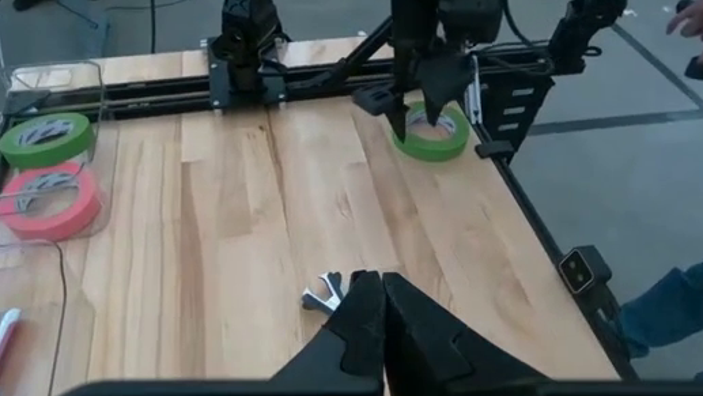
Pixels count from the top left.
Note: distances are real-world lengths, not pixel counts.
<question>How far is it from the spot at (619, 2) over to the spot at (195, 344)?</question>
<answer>~0.846 m</answer>
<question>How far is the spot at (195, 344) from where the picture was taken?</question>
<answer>It's 0.480 m away.</answer>
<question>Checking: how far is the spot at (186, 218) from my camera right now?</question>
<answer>Its depth is about 0.594 m.</answer>
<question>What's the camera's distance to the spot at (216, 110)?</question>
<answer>About 0.744 m from the camera.</answer>
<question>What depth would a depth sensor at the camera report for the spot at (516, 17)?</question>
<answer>I'd estimate 2.797 m.</answer>
